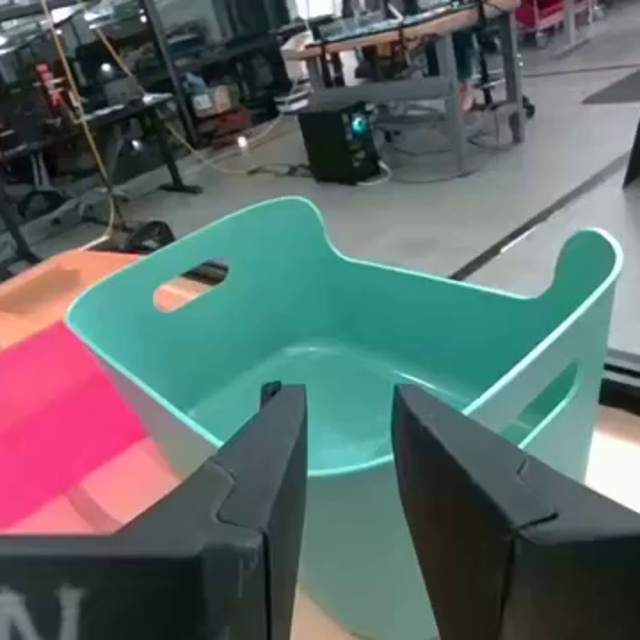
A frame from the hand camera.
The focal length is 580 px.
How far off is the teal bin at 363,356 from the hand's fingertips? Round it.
Approximately 30 centimetres
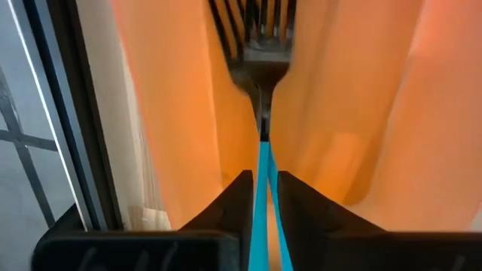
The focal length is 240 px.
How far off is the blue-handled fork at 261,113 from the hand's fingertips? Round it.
Approximately 4 centimetres
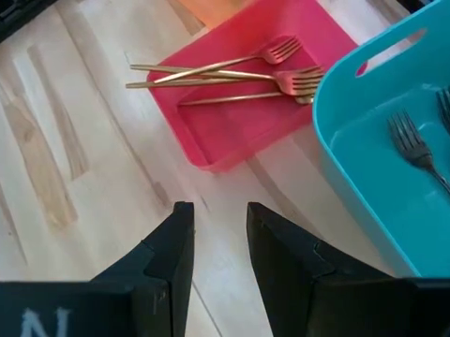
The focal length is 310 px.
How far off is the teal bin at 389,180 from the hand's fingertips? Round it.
Approximately 26 centimetres
